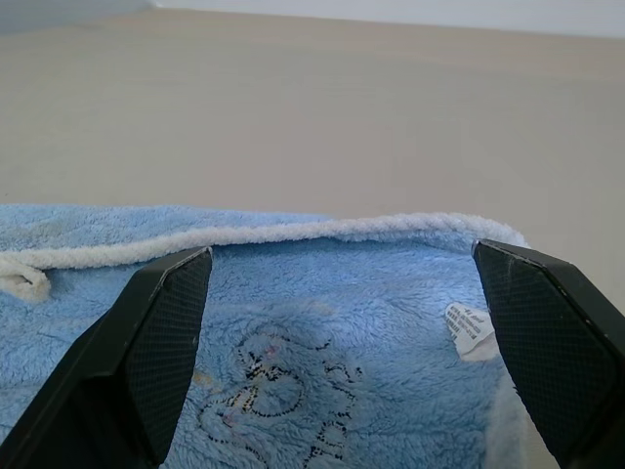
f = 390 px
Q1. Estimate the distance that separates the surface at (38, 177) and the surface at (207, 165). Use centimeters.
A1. approx. 10.6 cm

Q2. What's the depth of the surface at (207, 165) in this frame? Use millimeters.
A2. approx. 234 mm

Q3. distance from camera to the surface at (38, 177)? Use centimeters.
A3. approx. 23.6 cm

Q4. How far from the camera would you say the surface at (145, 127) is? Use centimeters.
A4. approx. 28.5 cm

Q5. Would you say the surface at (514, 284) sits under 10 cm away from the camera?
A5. yes

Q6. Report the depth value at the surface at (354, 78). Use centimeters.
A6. approx. 34.8 cm

